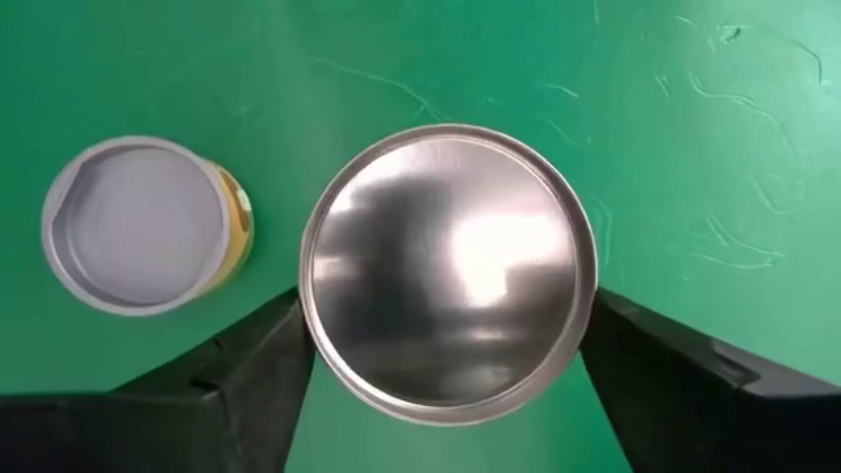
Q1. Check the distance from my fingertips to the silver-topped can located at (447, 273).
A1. 10 millimetres

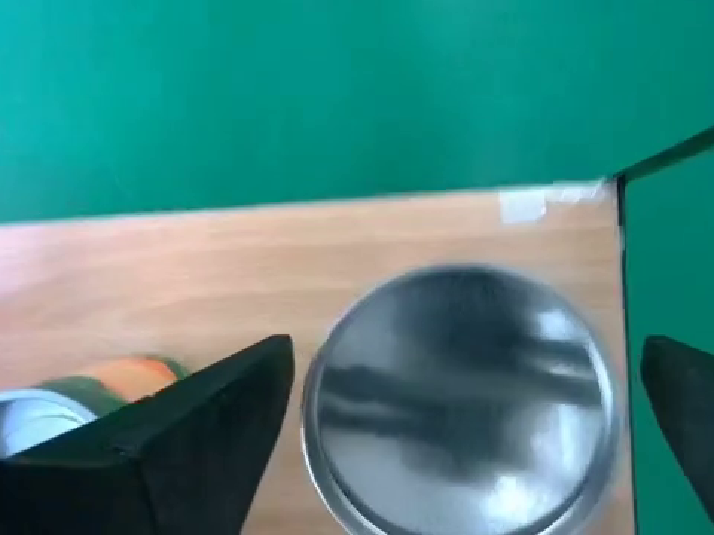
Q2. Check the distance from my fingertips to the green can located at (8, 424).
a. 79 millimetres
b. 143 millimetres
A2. b

